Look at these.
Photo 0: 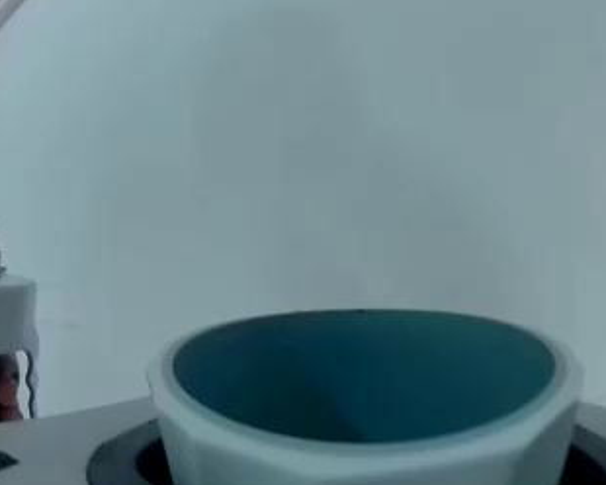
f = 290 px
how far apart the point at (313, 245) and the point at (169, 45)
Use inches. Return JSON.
{"answer_in": 16.2}
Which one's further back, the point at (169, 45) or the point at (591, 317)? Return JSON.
{"answer": "point at (169, 45)"}
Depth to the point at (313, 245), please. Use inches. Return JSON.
{"answer_in": 13.4}
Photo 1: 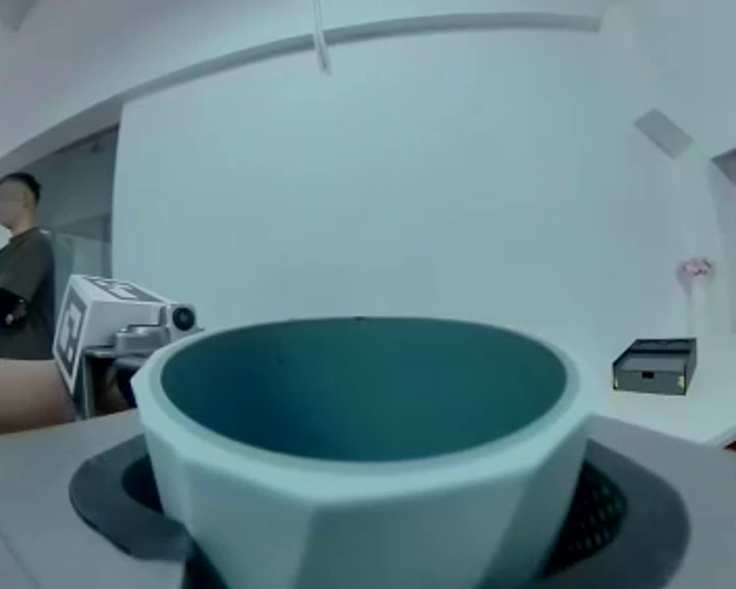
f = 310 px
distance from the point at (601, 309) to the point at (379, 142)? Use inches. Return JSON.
{"answer_in": 37.7}
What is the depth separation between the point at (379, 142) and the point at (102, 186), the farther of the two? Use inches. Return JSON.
{"answer_in": 35.9}
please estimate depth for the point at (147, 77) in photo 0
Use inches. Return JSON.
{"answer_in": 17.4}
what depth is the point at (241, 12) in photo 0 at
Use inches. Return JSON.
{"answer_in": 15.1}
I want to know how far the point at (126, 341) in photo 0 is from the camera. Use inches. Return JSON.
{"answer_in": 17.7}
